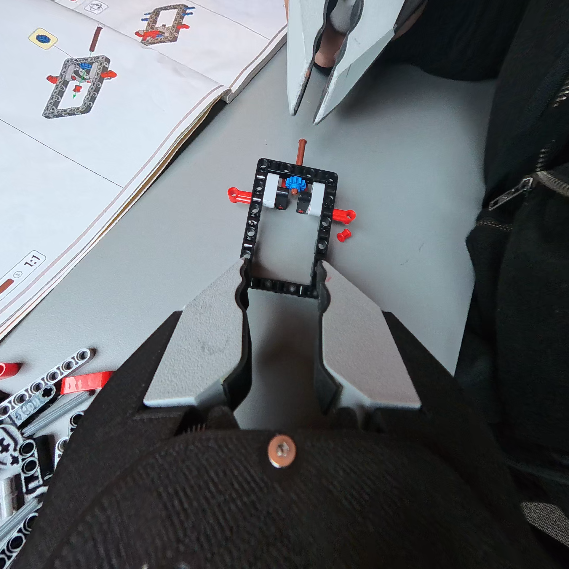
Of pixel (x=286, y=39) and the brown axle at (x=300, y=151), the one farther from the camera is pixel (x=286, y=39).
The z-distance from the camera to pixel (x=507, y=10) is 0.21 m.
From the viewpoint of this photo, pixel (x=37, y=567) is 0.04 m away.
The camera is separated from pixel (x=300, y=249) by 0.17 m.
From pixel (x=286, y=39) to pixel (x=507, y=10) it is 0.20 m.
